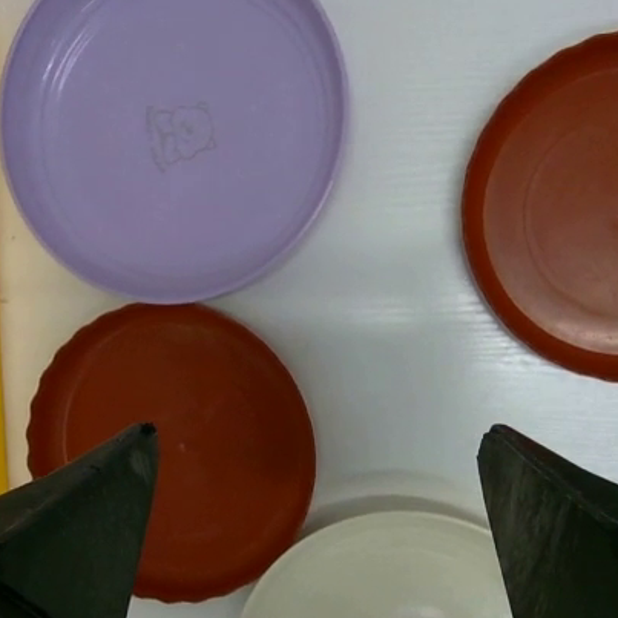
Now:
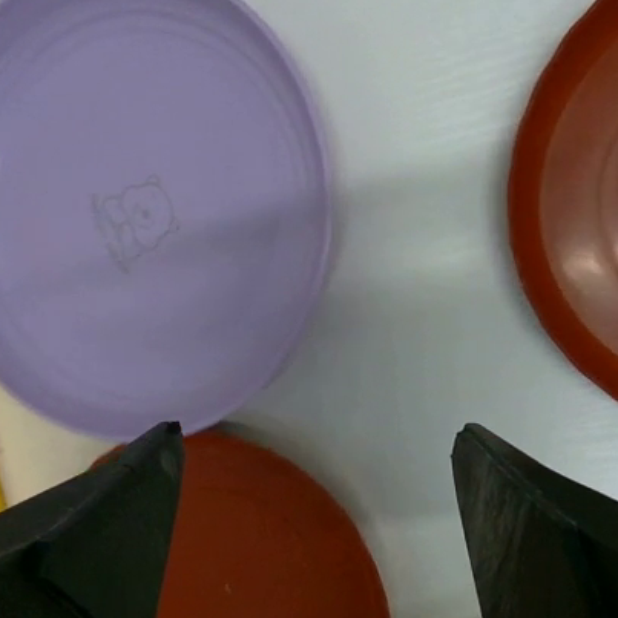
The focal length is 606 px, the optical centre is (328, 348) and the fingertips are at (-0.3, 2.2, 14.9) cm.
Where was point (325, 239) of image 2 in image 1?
[329, 181]
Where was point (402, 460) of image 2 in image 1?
[354, 360]
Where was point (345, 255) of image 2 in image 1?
[339, 197]
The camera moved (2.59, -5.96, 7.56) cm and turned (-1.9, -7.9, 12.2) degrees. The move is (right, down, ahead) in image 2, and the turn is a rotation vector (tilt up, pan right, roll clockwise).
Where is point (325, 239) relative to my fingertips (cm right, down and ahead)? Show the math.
Same point in image 1: (329, 181)
Lens distortion: small
Corrected for the turn = (329, 181) rotated by (1.9, 7.9, -12.2) degrees = (375, 153)
Parallax in y = 153 - 239 = -86 px
Pixels from centre = 153 - 348 = -195 px
Depth = (focal length · move down - pixels from centre · move ahead) / parallax = (606 · (-5.96) - (-195) · 7.56) / (-86) = (-3611.76 - (-1474.2)) / (-86) = -2137.56 / (-86) = 24.9 cm
Right of the camera = (x - centre x) · depth / focal length = (325 - 328) · 24.9 / 606 = -0.1 cm
Down from the camera = (y - centre y) · depth / focal length = (239 - 348) · 24.9 / 606 = -4.5 cm
Offset = (right, down, depth) - fingertips = (-0.1, -4.5, 24.9) - (-0.3, 2.2, 14.9) = (0.2, -6.7, 10.0) cm
Would closing now pinch that exact spot? no
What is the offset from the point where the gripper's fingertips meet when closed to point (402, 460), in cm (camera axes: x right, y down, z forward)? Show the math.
Same point in image 1: (354, 360)
Lens distortion: small
Corrected for the turn = (354, 360) rotated by (1.9, 7.9, -12.2) degrees = (438, 325)
Parallax in y = 325 - 460 = -135 px
Pixels from centre = 325 - 348 = -23 px
Depth = (focal length · move down - pixels from centre · move ahead) / parallax = (606 · (-5.96) - (-23) · 7.56) / (-135) = (-3611.76 - (-173.88)) / (-135) = -3437.88 / (-135) = 25.5 cm
Right of the camera = (x - centre x) · depth / focal length = (402 - 328) · 25.5 / 606 = 3.1 cm
Down from the camera = (y - centre y) · depth / focal length = (460 - 348) · 25.5 / 606 = 4.7 cm
Offset = (right, down, depth) - fingertips = (3.1, 4.7, 25.5) - (-0.3, 2.2, 14.9) = (3.4, 2.5, 10.6) cm
Would closing now pinch that exact spot? no
